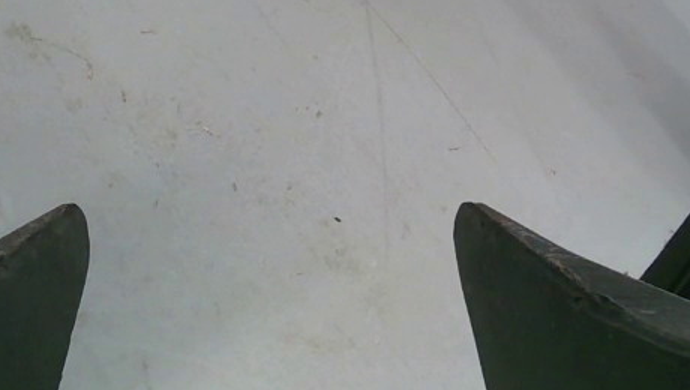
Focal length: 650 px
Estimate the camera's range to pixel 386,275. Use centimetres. 29.8 cm
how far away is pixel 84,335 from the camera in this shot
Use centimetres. 23.2 cm
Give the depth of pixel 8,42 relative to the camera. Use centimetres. 25.6 cm
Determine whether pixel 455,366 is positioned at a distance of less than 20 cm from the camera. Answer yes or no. No
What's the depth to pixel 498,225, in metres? 0.128 m
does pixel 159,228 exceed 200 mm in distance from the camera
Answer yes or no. Yes
